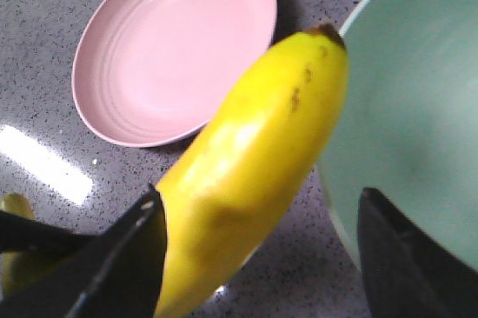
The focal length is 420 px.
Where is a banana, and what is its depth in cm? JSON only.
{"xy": [229, 191], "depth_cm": 12.9}
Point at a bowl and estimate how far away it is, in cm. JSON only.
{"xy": [170, 39], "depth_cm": 38.5}
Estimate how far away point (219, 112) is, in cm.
14.4
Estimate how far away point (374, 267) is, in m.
0.100
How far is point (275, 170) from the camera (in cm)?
12.8
